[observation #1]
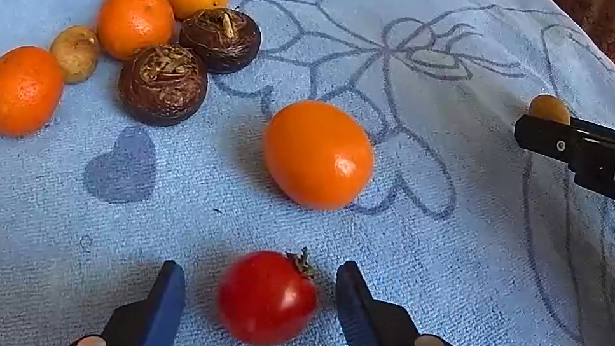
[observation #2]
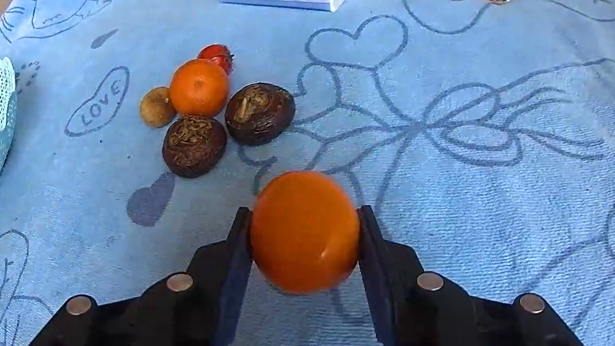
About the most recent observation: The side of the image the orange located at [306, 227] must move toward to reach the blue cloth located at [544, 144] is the right.
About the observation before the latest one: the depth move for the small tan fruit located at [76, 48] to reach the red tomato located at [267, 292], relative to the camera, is closer
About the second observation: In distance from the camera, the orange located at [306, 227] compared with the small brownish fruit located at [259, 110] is closer.
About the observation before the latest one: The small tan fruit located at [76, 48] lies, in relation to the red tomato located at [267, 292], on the left side of it in the image.
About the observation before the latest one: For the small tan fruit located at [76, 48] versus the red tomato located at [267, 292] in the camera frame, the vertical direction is up.
